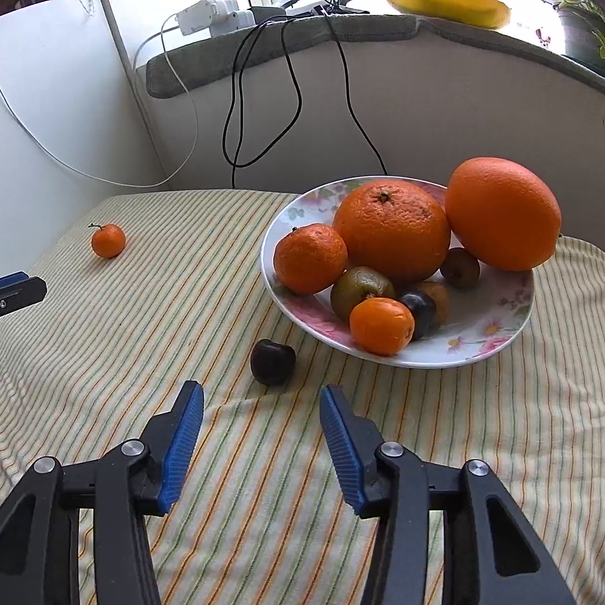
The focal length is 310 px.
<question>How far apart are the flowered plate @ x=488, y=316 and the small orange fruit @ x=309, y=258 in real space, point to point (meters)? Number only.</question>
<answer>0.107</answer>
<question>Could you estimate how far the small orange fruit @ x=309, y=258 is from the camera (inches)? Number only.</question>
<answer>5.7</answer>
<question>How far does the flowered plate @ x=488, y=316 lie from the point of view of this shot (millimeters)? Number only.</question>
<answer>134</answer>
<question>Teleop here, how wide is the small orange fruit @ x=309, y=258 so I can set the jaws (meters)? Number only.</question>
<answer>0.038</answer>
